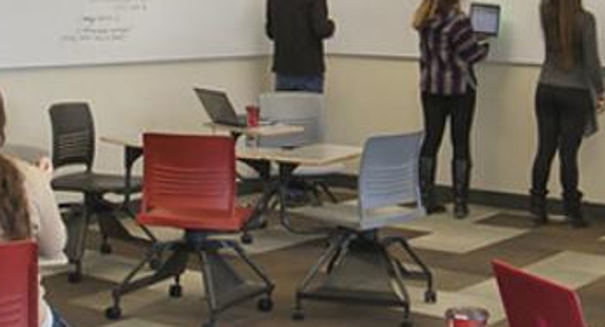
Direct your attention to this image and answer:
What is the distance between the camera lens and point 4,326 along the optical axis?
11.2ft

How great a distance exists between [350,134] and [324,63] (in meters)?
0.91

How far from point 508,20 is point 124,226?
3186 millimetres

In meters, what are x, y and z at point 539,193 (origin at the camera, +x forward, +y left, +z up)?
(8.65, -1.61, -0.21)

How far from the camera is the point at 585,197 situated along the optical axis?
894 cm

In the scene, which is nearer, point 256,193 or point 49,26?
point 49,26

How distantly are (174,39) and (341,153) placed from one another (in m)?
2.74

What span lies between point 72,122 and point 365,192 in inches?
85.8

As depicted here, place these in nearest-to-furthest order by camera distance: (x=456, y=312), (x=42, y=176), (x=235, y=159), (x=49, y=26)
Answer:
(x=456, y=312) → (x=42, y=176) → (x=235, y=159) → (x=49, y=26)

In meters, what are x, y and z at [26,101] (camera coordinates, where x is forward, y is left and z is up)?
(7.91, 1.69, 0.38)

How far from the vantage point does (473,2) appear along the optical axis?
922 centimetres

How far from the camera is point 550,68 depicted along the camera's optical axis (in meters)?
8.50

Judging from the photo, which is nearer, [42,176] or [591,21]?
[42,176]

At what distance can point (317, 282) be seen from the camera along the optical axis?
6749 millimetres

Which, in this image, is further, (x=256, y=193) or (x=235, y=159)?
(x=256, y=193)

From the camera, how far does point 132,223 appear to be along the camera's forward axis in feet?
26.9

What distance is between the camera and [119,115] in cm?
859

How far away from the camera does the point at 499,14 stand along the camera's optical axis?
9075mm

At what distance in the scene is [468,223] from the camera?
28.5ft

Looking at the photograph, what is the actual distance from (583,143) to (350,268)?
307cm

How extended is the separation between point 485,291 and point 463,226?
1919 millimetres

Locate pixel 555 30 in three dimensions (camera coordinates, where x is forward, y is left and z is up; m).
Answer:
(8.30, -1.64, 0.86)

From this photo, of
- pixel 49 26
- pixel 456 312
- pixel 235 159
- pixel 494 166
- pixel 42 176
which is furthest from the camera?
pixel 494 166
